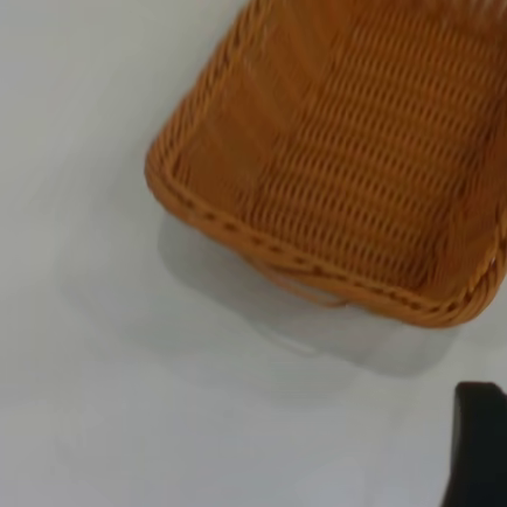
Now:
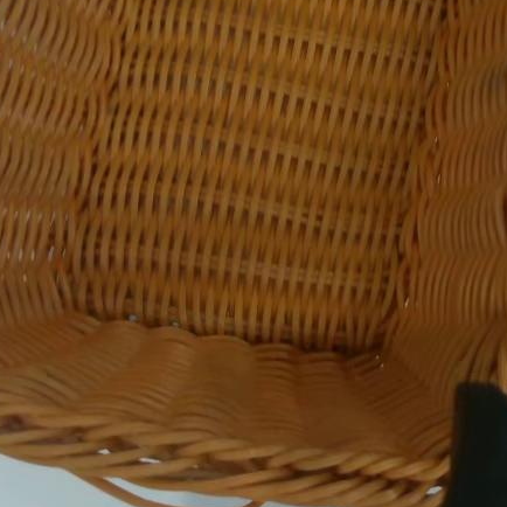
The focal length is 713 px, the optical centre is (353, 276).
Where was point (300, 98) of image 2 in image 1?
[393, 156]
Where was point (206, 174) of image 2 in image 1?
[329, 183]
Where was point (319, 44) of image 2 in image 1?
[411, 131]
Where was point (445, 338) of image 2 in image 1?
[451, 278]
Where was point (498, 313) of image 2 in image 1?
[481, 249]
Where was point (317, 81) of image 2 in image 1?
[405, 149]
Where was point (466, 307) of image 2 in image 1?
[466, 260]
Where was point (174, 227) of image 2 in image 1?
[304, 206]
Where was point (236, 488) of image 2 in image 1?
[328, 285]
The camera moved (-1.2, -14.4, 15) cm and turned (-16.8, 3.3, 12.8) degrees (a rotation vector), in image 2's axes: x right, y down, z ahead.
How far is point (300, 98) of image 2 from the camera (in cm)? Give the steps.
Same point in image 1: (393, 156)
Lens distortion: small
Corrected for the turn = (393, 156) rotated by (16.8, -3.3, -12.8) degrees = (299, -77)
Parallax in y = -77 - 98 = -175 px
Pixels from centre = -77 - 276 = -353 px
Depth = (focal length * move down - pixels from centre * move ahead) / parallax = (713 * (-14.4) - (-353) * 15) / (-175) = (-10267.2 - (-5295)) / (-175) = -4972.2 / (-175) = 28.4 cm
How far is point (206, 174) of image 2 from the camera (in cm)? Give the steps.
Same point in image 1: (329, 183)
Lens distortion: small
Corrected for the turn = (329, 183) rotated by (16.8, -3.3, -12.8) degrees = (237, -31)
Parallax in y = -31 - 174 = -205 px
Pixels from centre = -31 - 276 = -307 px
Depth = (focal length * move down - pixels from centre * move ahead) / parallax = (713 * (-14.4) - (-307) * 15) / (-205) = (-10267.2 - (-4605)) / (-205) = -5662.2 / (-205) = 27.6 cm
